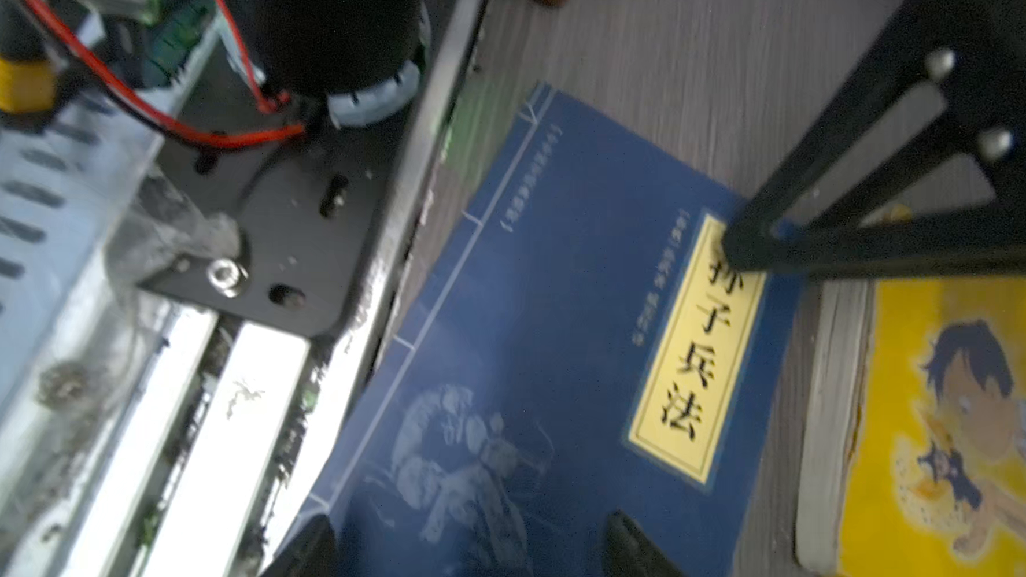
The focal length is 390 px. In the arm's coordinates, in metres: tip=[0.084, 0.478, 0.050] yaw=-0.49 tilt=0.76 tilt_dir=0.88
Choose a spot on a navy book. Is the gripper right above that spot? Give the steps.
Navy book: at (571, 390)
Where the gripper would land: (452, 510)
Offset right in the image ≈ 0.041 m
Offset up in the image ≈ 0.033 m
Image right, in the arm's axes = (cos(yaw), sin(yaw)) = (cos(-0.49), sin(-0.49)) = (0.882, -0.471)
Image up, in the arm's axes = (-sin(yaw), cos(yaw)) = (0.471, 0.882)
Move = offset right · image right + offset up · image up = 0.041 · (0.882, -0.471) + 0.033 · (0.471, 0.882) = (0.052, 0.010) m
Goal = tip + move = (0.084, 0.478) + (0.052, 0.010) = (0.136, 0.488) m
Length of the move = √(0.052² + 0.010²) = 0.053 m
Lined up (within 0.02 m)? 0.053 ≥ 0.02, so no
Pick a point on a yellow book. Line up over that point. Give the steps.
Yellow book: at (925, 474)
Where the gripper would land: (452, 510)
Offset right in the image ≈ 0.181 m
Offset up in the image ≈ 0.006 m
Image right, in the arm's axes = (cos(yaw), sin(yaw)) = (cos(-0.49), sin(-0.49)) = (0.882, -0.471)
Image up, in the arm's axes = (-sin(yaw), cos(yaw)) = (0.471, 0.882)
Move = offset right · image right + offset up · image up = 0.181 · (0.882, -0.471) + 0.006 · (0.471, 0.882) = (0.162, -0.080) m
Goal = tip + move = (0.084, 0.478) + (0.162, -0.080) = (0.246, 0.398) m
Length of the move = √(0.162² + (-0.080)²) = 0.181 m
Lined up before the move (within 0.02 m)? 0.181 ≥ 0.02, so no
